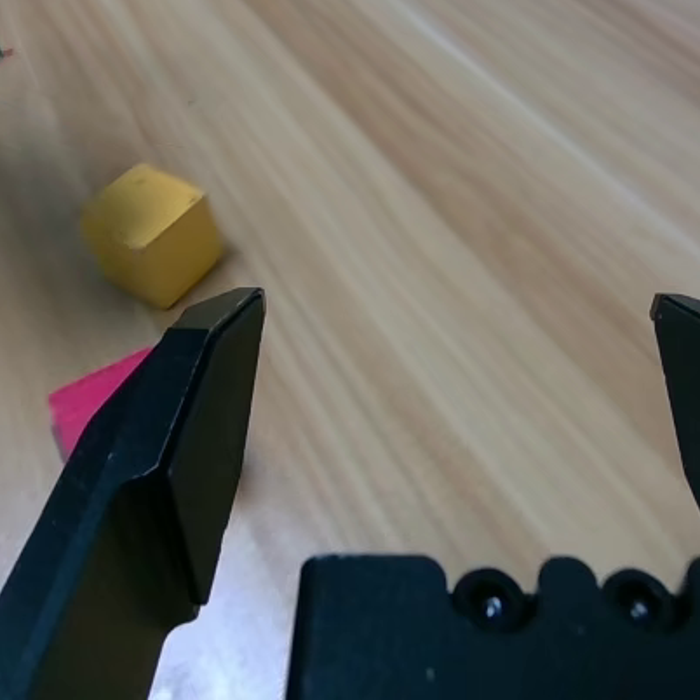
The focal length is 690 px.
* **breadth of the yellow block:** 2 in
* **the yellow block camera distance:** 11 in
